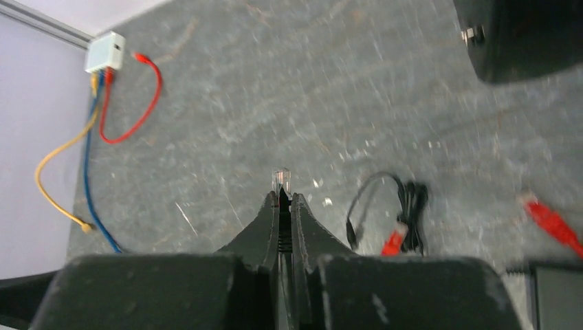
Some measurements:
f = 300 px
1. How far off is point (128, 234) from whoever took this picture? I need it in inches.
The estimated depth of point (128, 234) from the camera is 20.3 inches.
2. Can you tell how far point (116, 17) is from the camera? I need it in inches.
From the viewpoint of this photo, point (116, 17) is 24.5 inches away.
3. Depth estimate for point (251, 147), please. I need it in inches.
The range from the camera to point (251, 147) is 15.5 inches.
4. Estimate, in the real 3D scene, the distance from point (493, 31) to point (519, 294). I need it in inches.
The distance from point (493, 31) to point (519, 294) is 7.8 inches.
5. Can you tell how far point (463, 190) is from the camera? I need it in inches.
As far as I can tell, point (463, 190) is 10.2 inches from the camera.
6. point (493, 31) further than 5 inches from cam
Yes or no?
Yes.
